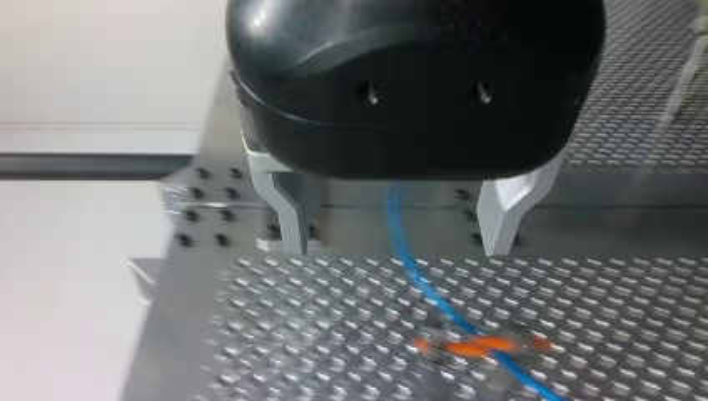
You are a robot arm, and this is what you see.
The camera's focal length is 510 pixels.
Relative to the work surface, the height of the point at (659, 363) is 0.0 centimeters.
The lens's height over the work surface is 29.2 centimeters.
